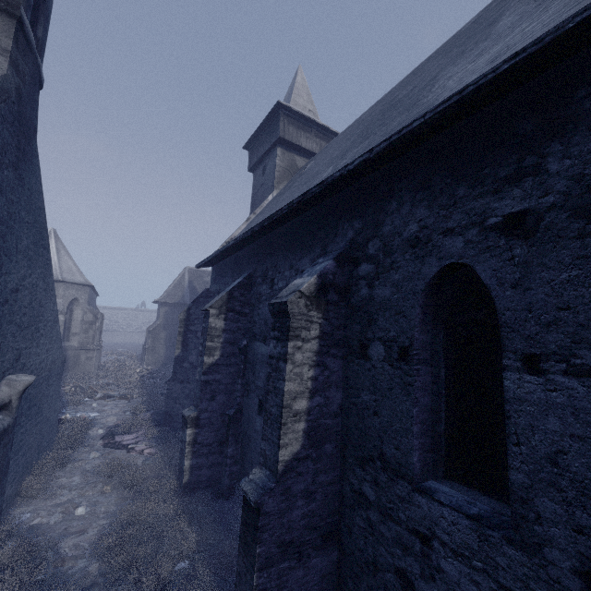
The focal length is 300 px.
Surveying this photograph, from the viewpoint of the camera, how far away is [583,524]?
2.34 m

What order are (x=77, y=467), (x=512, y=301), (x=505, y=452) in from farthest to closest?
(x=77, y=467)
(x=505, y=452)
(x=512, y=301)

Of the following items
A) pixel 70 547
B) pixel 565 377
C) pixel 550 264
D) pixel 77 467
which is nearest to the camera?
pixel 565 377

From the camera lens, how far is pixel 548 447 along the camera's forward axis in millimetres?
2566

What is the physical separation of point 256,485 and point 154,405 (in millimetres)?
13957

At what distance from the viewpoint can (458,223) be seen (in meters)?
3.50

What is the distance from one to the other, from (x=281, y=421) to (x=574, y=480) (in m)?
3.17

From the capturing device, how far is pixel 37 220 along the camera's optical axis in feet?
22.4

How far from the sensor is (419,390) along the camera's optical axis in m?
3.82

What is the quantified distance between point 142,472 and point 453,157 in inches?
416

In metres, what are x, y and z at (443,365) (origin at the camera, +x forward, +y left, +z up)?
(3.82, -1.92, -0.90)

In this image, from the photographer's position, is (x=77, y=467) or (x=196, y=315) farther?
(x=196, y=315)

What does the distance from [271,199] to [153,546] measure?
1291 centimetres

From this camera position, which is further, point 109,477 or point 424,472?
point 109,477

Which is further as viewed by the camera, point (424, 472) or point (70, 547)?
point (70, 547)

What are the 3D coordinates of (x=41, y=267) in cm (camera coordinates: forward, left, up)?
(741, 638, 71)

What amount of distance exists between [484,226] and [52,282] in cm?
1040

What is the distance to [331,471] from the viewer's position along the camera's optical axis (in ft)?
15.4

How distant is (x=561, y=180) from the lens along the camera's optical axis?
2.70 m

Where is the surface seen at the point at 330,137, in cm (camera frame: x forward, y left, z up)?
(1606, -188, 861)

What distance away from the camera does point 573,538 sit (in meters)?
2.37

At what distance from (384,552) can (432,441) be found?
1588 millimetres

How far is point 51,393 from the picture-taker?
9625 millimetres
